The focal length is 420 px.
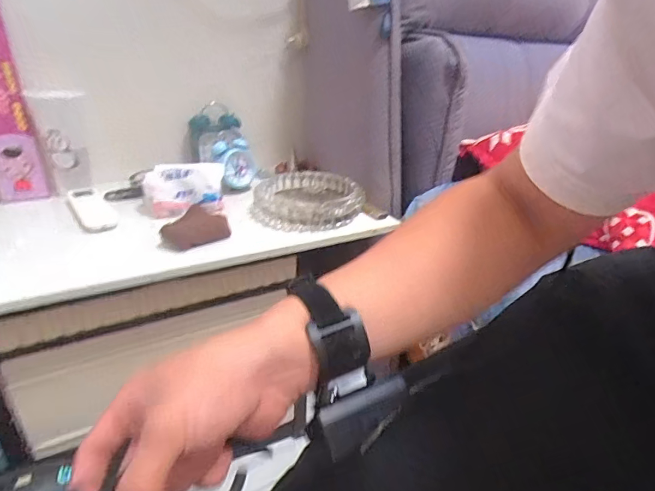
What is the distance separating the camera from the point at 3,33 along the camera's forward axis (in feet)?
2.04

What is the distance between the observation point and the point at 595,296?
0.45 meters

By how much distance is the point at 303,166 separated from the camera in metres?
0.95

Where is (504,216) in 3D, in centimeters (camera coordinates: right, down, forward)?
(13.4, -2.2, 31.6)

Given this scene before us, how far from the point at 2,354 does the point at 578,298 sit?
2.260ft

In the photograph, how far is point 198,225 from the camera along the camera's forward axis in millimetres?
624

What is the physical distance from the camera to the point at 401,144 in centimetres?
75.4

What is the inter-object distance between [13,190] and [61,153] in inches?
3.86

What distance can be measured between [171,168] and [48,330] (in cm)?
29.0

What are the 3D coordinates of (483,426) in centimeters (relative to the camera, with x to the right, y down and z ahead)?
(17.1, 19.9, 45.9)

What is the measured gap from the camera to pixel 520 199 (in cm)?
32.8

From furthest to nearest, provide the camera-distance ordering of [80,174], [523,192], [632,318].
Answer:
1. [80,174]
2. [632,318]
3. [523,192]

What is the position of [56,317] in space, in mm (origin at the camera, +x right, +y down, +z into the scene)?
(-356, 94, 548)

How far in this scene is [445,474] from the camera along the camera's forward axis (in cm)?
45.1

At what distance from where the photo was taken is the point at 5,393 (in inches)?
21.77

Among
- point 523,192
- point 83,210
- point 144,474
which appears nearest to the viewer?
point 144,474

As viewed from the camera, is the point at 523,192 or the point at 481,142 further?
the point at 481,142

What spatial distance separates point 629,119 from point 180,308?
0.58 metres

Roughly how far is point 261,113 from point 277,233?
0.44 metres

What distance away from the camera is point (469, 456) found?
45.4 centimetres

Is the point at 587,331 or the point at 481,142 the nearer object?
the point at 587,331

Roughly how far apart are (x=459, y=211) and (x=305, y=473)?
32.3cm

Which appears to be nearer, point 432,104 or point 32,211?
point 32,211
